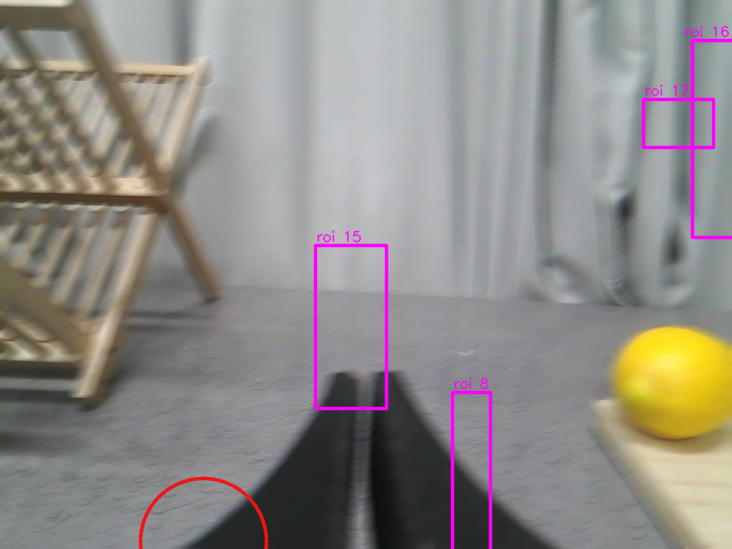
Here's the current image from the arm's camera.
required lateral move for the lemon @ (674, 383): right
